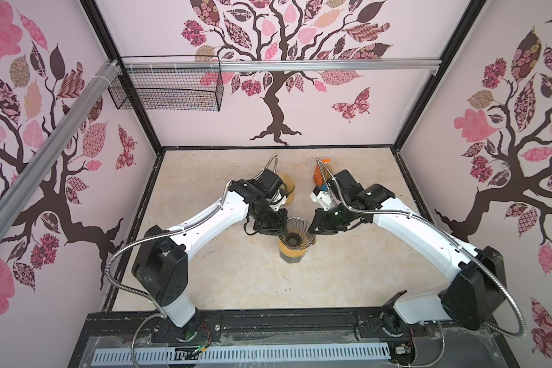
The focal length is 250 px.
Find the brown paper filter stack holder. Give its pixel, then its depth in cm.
(320, 176), 101.3 cm
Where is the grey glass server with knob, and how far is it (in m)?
(291, 259), 0.859 m
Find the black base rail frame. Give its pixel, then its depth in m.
(363, 329), 0.746 m
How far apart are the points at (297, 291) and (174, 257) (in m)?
0.534
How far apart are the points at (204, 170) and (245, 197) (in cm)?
62.1
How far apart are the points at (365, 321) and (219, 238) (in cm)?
54.5
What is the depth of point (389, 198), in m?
0.560
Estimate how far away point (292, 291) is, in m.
0.822
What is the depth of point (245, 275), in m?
0.862
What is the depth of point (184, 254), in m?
0.433
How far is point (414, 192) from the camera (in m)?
1.131
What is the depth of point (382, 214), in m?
0.539
